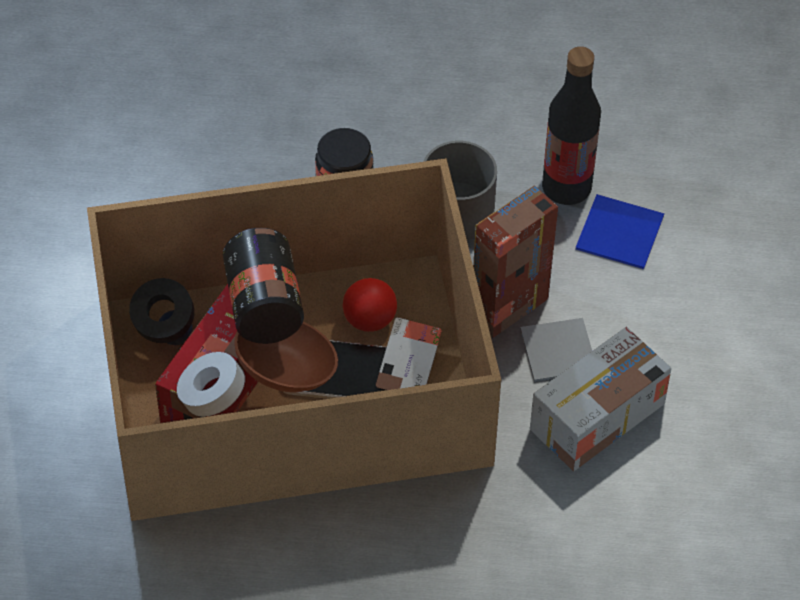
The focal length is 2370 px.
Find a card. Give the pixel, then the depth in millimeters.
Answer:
[408, 355], 2659 millimeters

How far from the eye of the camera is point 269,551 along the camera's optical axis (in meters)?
2.54

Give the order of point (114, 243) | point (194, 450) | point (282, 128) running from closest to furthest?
point (194, 450) → point (114, 243) → point (282, 128)

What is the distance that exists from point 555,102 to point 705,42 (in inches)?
13.63

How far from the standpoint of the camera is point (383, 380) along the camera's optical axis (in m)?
2.65

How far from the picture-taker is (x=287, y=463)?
2.52 meters

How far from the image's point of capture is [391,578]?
8.272ft

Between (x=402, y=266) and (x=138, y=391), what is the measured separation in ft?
1.13

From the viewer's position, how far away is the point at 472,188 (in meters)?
2.82

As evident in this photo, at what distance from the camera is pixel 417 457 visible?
8.398 ft

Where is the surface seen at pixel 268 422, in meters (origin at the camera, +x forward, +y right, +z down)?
(2.450, -0.136, 0.126)

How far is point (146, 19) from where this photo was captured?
9.777 ft

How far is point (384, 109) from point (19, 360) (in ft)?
1.82

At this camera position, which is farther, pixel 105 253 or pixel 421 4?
pixel 421 4

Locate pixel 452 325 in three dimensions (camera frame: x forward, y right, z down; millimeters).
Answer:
(2709, 60, 29)

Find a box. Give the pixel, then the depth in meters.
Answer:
[599,398], 2.569 meters

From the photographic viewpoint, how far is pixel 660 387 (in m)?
2.61

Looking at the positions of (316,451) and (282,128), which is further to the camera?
(282,128)

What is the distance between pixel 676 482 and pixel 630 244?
0.32 m
